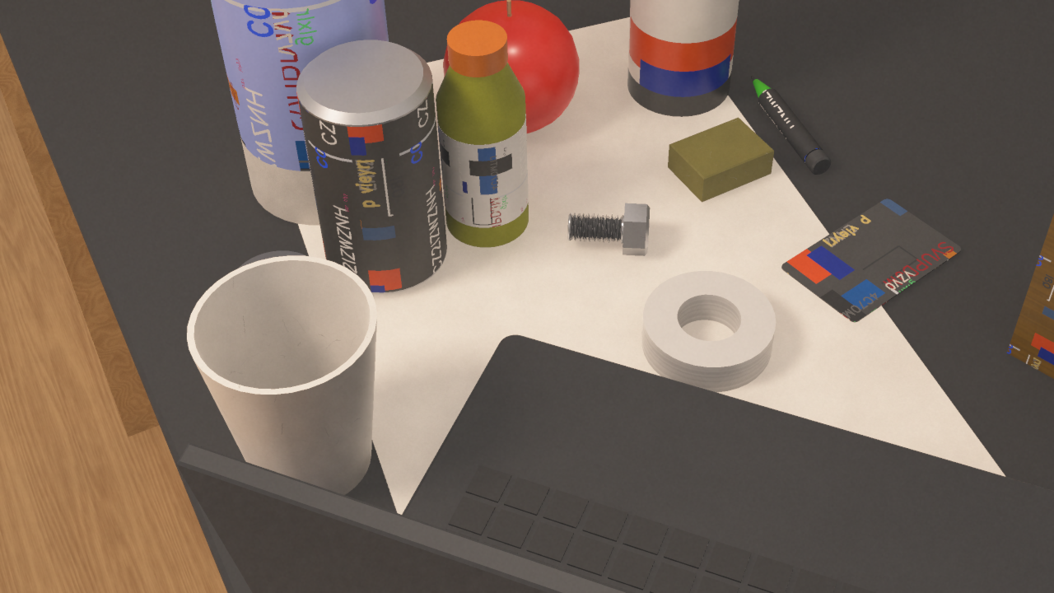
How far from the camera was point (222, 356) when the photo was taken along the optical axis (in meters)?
0.632

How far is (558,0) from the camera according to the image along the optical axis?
93.3 centimetres

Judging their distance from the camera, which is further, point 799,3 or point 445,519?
point 799,3

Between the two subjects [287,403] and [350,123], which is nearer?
[287,403]

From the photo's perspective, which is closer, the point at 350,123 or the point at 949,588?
the point at 949,588

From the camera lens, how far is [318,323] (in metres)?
0.651

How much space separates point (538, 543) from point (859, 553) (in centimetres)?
14.1

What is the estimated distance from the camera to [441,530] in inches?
15.90

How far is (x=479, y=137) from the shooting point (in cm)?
71.2

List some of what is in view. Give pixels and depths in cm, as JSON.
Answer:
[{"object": "cup", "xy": [287, 347], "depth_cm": 66.0}, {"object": "can", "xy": [375, 162], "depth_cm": 67.5}]

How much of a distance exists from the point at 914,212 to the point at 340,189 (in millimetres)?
322

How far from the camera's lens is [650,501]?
634 mm

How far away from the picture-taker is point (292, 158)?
29.50 inches

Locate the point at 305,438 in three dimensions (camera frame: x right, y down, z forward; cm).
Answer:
(-9.6, 6.1, 60.6)

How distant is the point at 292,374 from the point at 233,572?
98mm

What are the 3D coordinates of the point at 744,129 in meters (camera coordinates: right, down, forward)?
(0.125, -0.096, 0.804)

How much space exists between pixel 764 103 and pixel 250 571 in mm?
476

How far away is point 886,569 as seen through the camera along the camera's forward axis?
1.991ft
